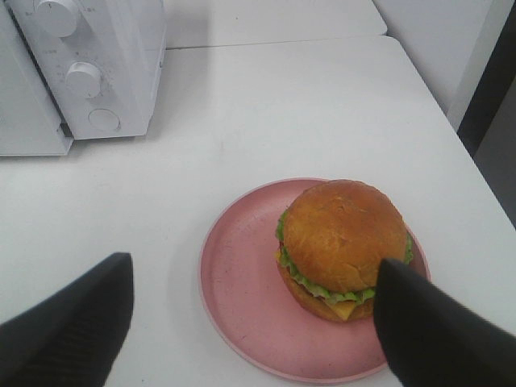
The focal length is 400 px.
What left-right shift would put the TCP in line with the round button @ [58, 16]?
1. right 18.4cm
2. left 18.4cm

2

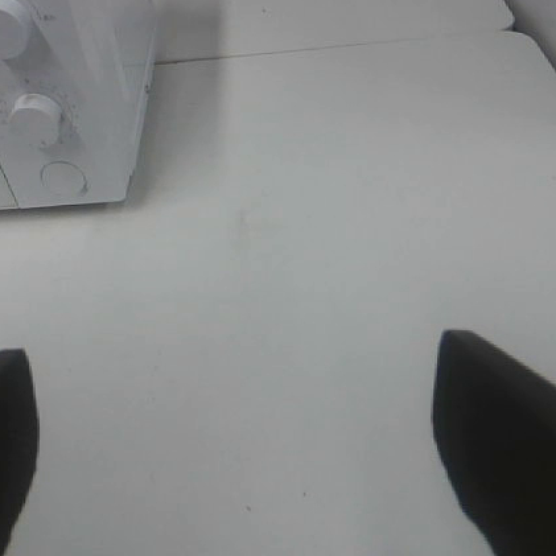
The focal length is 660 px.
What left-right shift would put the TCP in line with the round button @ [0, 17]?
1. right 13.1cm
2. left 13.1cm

2

